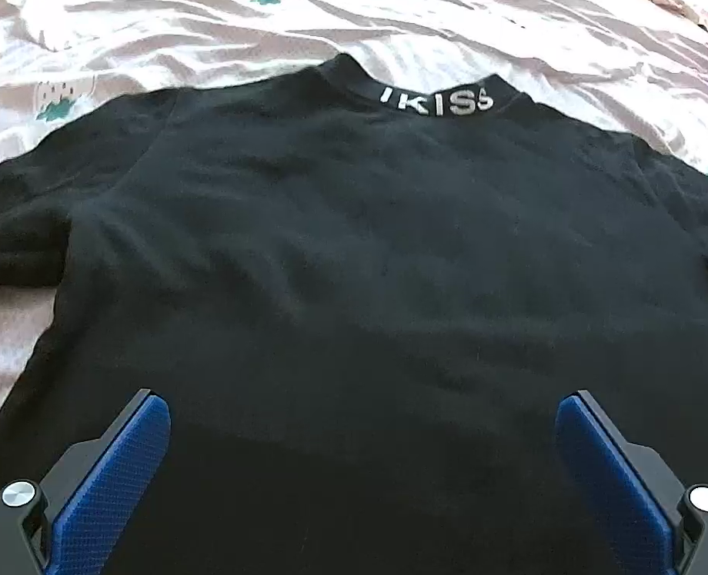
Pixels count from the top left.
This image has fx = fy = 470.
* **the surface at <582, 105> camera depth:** 382 mm.
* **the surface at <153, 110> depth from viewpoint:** 283 mm.
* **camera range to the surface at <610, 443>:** 87 mm.
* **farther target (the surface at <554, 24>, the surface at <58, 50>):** The surface at <554, 24>.
